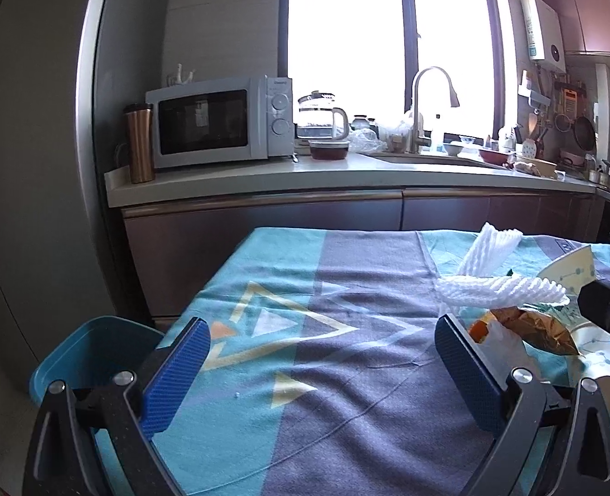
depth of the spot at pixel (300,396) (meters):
0.191
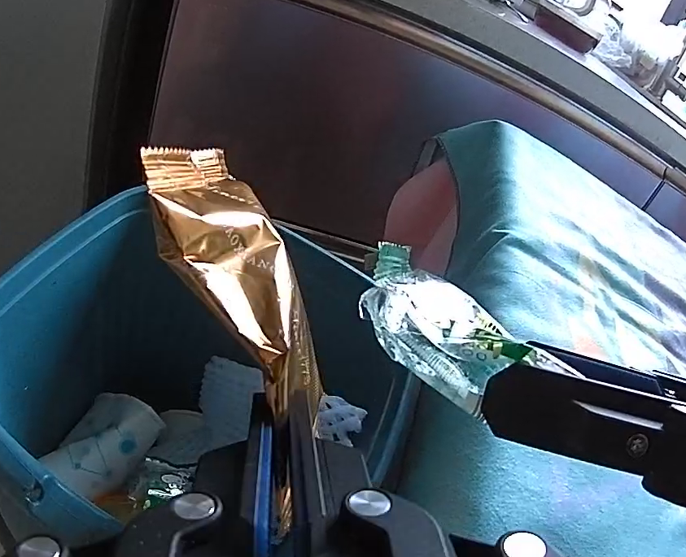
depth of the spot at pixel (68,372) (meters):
0.271
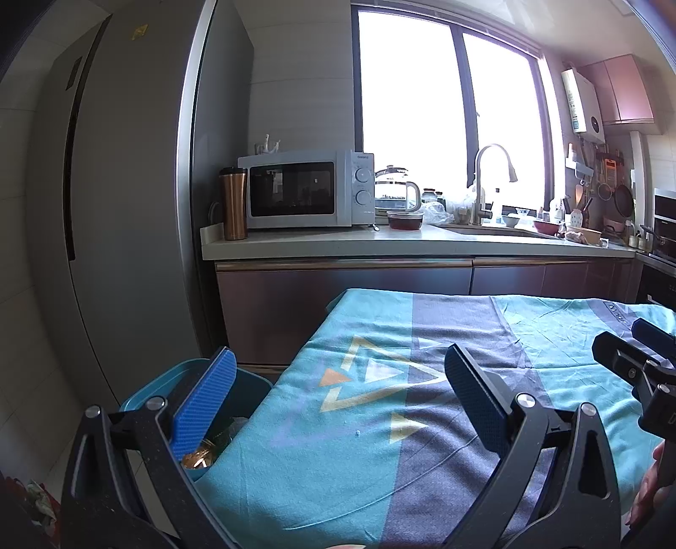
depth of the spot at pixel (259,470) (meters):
0.148
